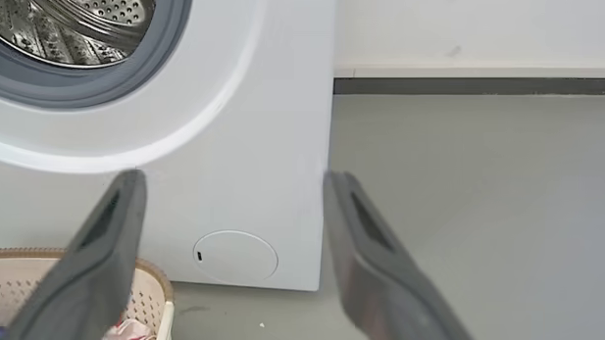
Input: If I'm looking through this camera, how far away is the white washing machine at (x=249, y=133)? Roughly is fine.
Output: Approximately 51 centimetres.
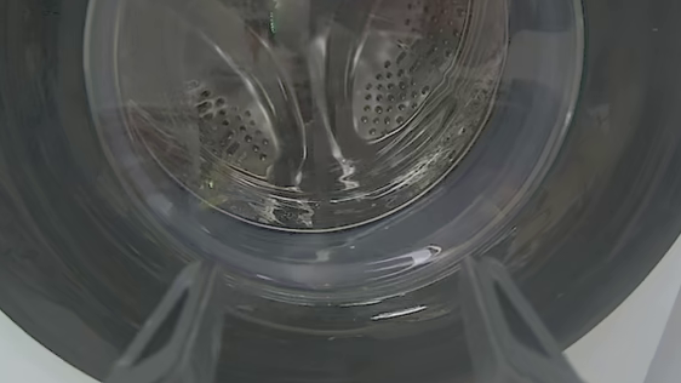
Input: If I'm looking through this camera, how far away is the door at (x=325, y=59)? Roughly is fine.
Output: Approximately 41 centimetres.
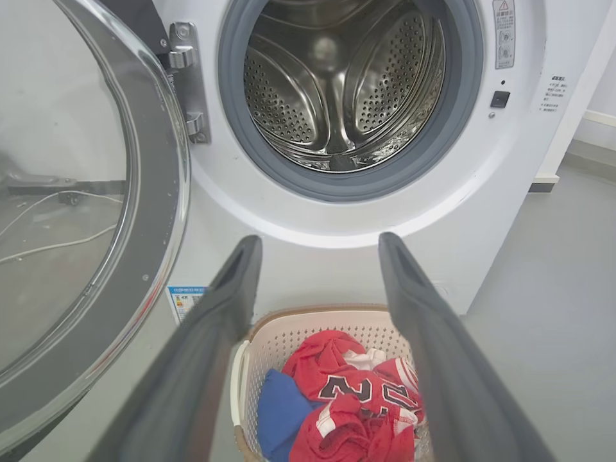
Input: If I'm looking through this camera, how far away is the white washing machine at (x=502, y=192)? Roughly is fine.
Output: Approximately 48 centimetres.
